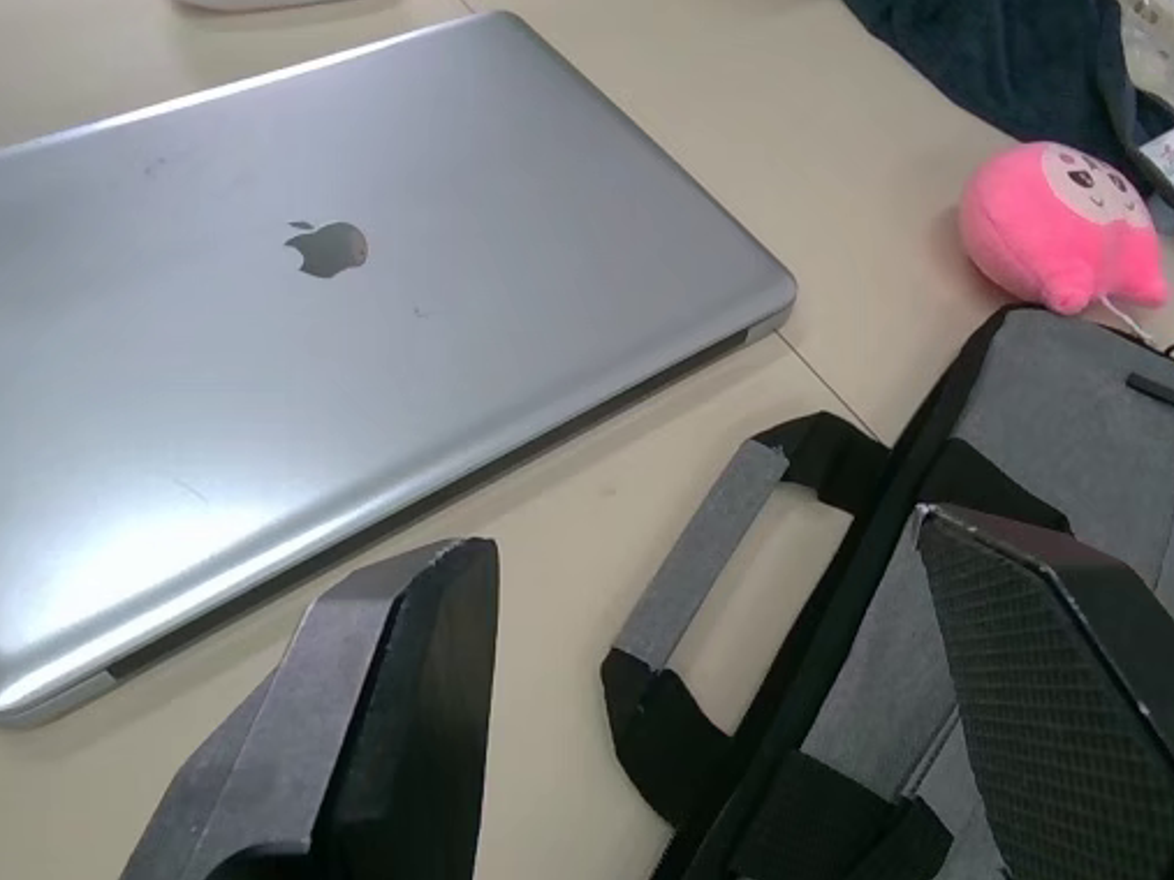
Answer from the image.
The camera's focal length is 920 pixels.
Is a rightward move in the image the correct choice for getting from the laptop to the pink plush toy? Answer: yes
Looking from the camera, where would a wedge on the pink plush toy stop it from drifting sideways into the dark apple logo, right or left? Answer: left
To tow the dark apple logo toward the nearer side edge of the picture, do you pull it right? Answer: no
